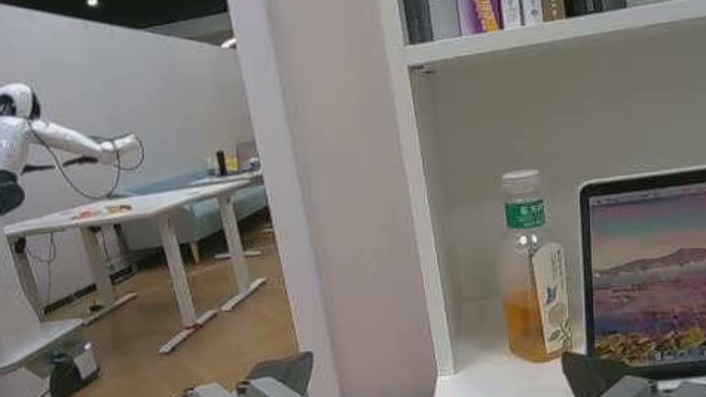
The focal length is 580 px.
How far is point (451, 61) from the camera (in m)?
0.607
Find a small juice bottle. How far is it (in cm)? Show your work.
Position in the image: (531, 253)
Edge pixels: (524, 171), (540, 361)
Size in the image = √((540 - 524)² + (361 - 171)²) = 191 px
Actual size ≈ 19.8 cm
Depth = focal length × actual size / size in the image = 580 × 19.8 / 191 = 60.1 cm
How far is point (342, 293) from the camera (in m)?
0.866
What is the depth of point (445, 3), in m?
0.601
